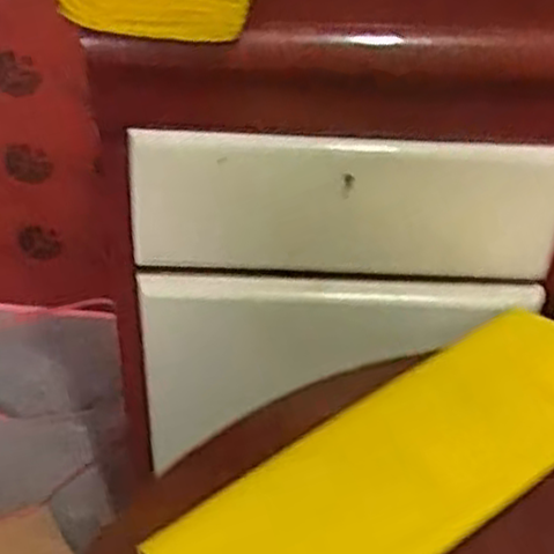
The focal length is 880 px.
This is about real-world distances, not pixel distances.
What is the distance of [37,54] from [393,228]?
0.726 m

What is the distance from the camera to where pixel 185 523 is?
535 millimetres

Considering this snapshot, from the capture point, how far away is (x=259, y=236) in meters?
0.723

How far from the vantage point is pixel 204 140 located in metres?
0.658

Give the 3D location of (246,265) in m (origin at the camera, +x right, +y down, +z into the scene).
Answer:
(-0.026, -0.010, 0.743)

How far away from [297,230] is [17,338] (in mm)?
829

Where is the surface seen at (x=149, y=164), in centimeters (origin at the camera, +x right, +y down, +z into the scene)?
(-9.9, -8.7, 67.2)

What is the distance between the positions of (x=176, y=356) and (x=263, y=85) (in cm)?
28.3

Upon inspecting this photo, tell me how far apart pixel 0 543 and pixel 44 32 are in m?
0.688

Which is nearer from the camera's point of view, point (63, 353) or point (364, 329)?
point (364, 329)

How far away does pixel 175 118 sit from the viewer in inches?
26.36

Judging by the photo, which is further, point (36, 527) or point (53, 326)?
point (53, 326)

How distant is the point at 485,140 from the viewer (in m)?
0.674

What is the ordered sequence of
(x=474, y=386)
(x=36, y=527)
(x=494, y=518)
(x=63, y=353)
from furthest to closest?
1. (x=63, y=353)
2. (x=36, y=527)
3. (x=474, y=386)
4. (x=494, y=518)

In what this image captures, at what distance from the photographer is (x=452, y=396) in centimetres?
62.5

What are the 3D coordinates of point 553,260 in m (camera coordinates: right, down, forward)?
(0.224, -0.014, 0.733)

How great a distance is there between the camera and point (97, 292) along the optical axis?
4.954ft

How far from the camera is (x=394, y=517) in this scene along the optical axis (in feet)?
1.799

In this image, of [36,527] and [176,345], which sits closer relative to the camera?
[176,345]

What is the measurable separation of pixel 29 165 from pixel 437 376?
85.0 cm

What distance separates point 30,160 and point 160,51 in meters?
0.753

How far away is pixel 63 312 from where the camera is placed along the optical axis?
145.6 cm

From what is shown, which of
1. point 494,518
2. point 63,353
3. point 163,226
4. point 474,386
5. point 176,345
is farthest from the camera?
point 63,353
